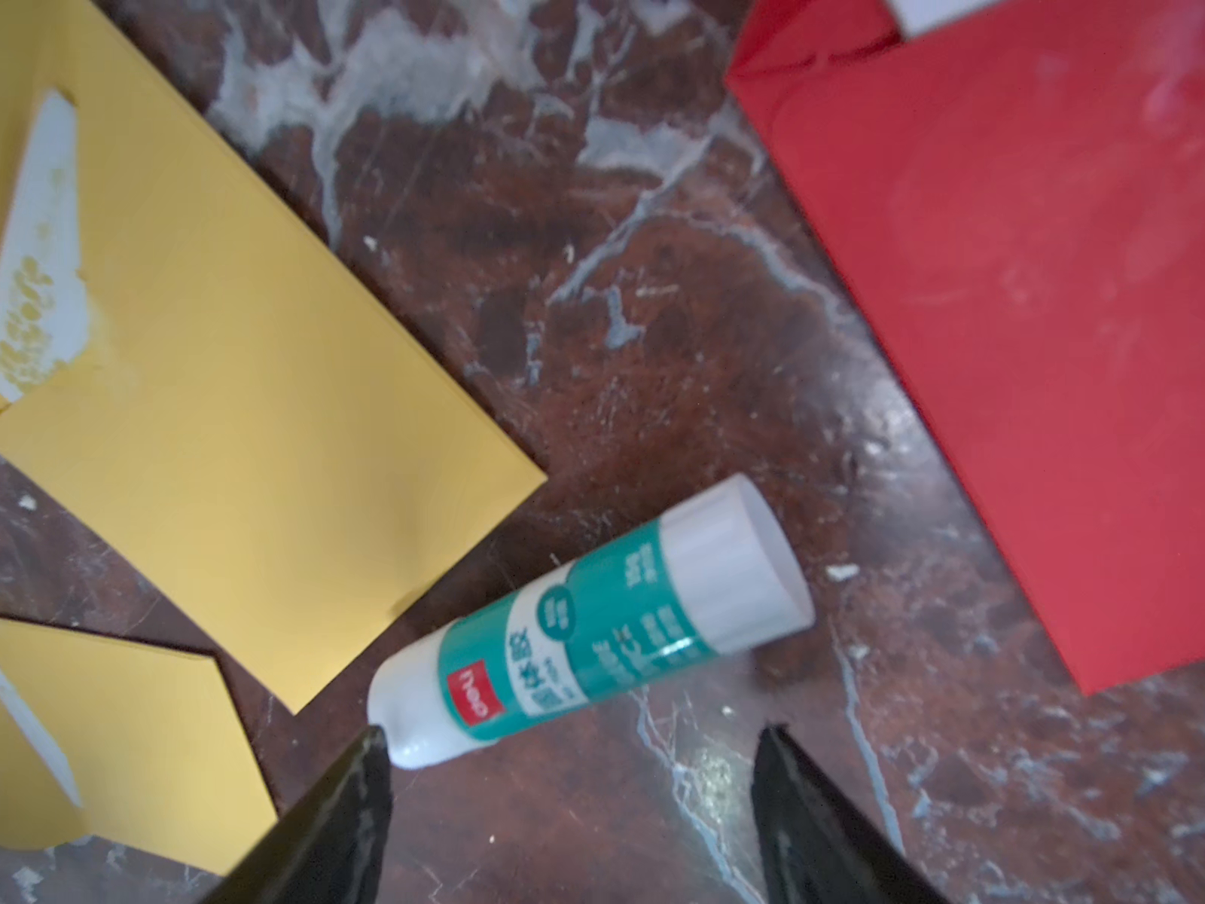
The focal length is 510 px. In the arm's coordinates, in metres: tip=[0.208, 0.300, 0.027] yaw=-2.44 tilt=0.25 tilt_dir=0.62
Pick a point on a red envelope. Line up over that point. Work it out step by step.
Red envelope: at (1037, 313)
Going straight down, the gripper lands at: (595, 661)
Offset right in the picture ≈ 0.058 m
Offset up in the picture ≈ 0.074 m
Picture right, in the arm's axes = (cos(yaw), sin(yaw)) = (cos(-2.44), sin(-2.44)) = (-0.764, -0.645)
Picture up, in the arm's axes = (-sin(yaw), cos(yaw)) = (0.645, -0.764)
Move = offset right × picture right + offset up × picture up = 0.058 × (-0.764, -0.645) + 0.074 × (0.645, -0.764) = (0.003, -0.094) m
New position = tip + move = (0.208, 0.300) + (0.003, -0.094) = (0.211, 0.206) m
Distance to move = √(0.003² + (-0.094)²) = 0.094 m
Already lined up (within 0.02 m)? 0.094 ≥ 0.02, so no
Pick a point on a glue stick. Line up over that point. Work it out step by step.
Glue stick: at (587, 622)
Going straight down, the gripper lands at: (595, 661)
Offset right in the picture ≈ 0.002 m
Offset up in the picture ≈ 0.029 m
Picture right, in the arm's axes = (cos(yaw), sin(yaw)) = (cos(-2.44), sin(-2.44)) = (-0.764, -0.645)
Picture up, in the arm's axes = (-sin(yaw), cos(yaw)) = (0.645, -0.764)
Move = offset right × picture right + offset up × picture up = 0.002 × (-0.764, -0.645) + 0.029 × (0.645, -0.764) = (0.017, -0.023) m
New position = tip + move = (0.208, 0.300) + (0.017, -0.023) = (0.225, 0.277) m
Distance to move = √(0.017² + (-0.023)²) = 0.029 m
Already lined up (within 0.02 m)? 0.029 ≥ 0.02, so no
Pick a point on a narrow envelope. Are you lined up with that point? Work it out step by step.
Narrow envelope: at (216, 375)
Going straight down, the gripper lands at: (595, 661)
Offset right in the picture ≈ -0.081 m
Offset up in the picture ≈ 0.056 m
Picture right, in the arm's axes = (cos(yaw), sin(yaw)) = (cos(-2.44), sin(-2.44)) = (-0.764, -0.645)
Picture up, in the arm's axes = (-sin(yaw), cos(yaw)) = (0.645, -0.764)
Move = offset right × picture right + offset up × picture up = -0.081 × (-0.764, -0.645) + 0.056 × (0.645, -0.764) = (0.098, 0.009) m
New position = tip + move = (0.208, 0.300) + (0.098, 0.009) = (0.306, 0.309) m
Distance to move = √(0.098² + 0.009²) = 0.098 m
Lined up (within 0.02 m)? 0.098 ≥ 0.02, so no
